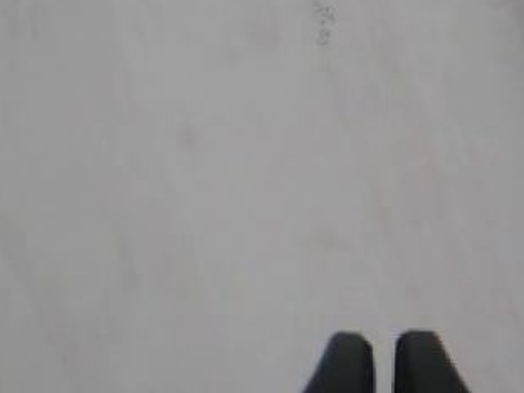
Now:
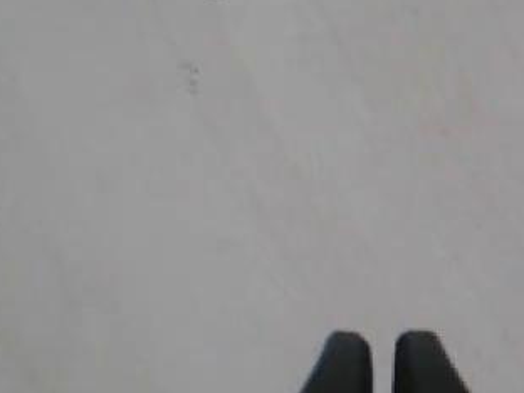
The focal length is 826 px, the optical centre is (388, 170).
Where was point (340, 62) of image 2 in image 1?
[519, 42]
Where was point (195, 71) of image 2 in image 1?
[331, 19]
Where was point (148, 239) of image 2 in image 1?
[235, 217]
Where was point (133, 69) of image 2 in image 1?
[253, 2]
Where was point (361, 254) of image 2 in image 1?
[498, 287]
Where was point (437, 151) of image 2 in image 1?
out of view
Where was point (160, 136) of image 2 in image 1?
[272, 93]
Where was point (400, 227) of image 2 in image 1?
out of view
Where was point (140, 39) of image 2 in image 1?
out of view
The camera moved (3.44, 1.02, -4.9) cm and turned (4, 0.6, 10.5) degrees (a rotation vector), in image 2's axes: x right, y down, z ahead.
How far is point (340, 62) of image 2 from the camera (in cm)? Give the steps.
In image 1: (519, 42)
Lens distortion: small
Without the rotation = (519, 42) rotated by (-4, -0.6, -10.5) degrees = (489, 80)
Shift in x = 489 − 340 = 149 px
Pixels from centre = 489 − 388 = 101 px
Depth = (focal length × move right − pixels from centre × move ahead) ÷ shift = (826 × 3.44 − 101 × (-4.9)) ÷ 149 = (2841.44 − (-494.9)) ÷ 149 = 3336.34 ÷ 149 = 22.4 cm
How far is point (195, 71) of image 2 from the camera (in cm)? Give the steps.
In image 1: (331, 19)
Lens distortion: small
Without the rotation = (331, 19) rotated by (-4, -0.6, -10.5) degrees = (302, 91)
Shift in x = 302 − 195 = 107 px
Pixels from centre = 302 − 388 = -86 px
Depth = (focal length × move right − pixels from centre × move ahead) ÷ shift = (826 × 3.44 − (-86) × (-4.9)) ÷ 107 = (2841.44 − 421.4) ÷ 107 = 2420.04 ÷ 107 = 22.6 cm
